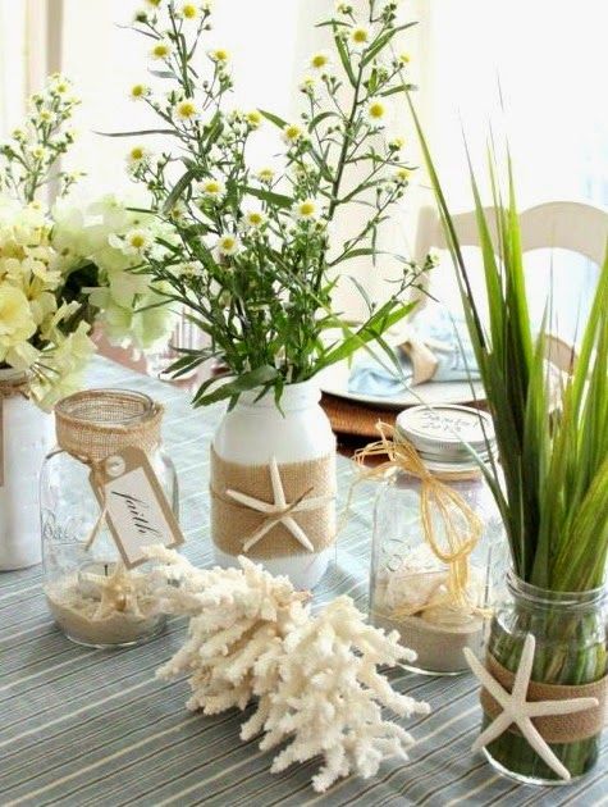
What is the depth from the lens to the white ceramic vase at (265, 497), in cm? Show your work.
Opposite edges: (302, 382), (302, 588)
Physical span across the line of sight ≈ 16.7 cm
Span in the image = 588 - 382 = 206 px
Focal length ≈ 1140 px
Depth = focal length × physical span / span in the image = 1140 × 16.7 / 206 = 92.4 cm
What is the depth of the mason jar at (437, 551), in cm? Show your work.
Opposite edges: (437, 405), (437, 674)
Physical span across the line of sight ≈ 20.8 cm
Span in the image = 674 - 405 = 269 px
Depth = focal length × physical span / span in the image = 1140 × 20.8 / 269 = 88.1 cm
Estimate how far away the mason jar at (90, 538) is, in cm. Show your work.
Opposite edges: (109, 389), (109, 647)
Physical span across the line of sight ≈ 21.1 cm
Span in the image = 647 - 389 = 258 px
Depth = focal length × physical span / span in the image = 1140 × 21.1 / 258 = 93.2 cm
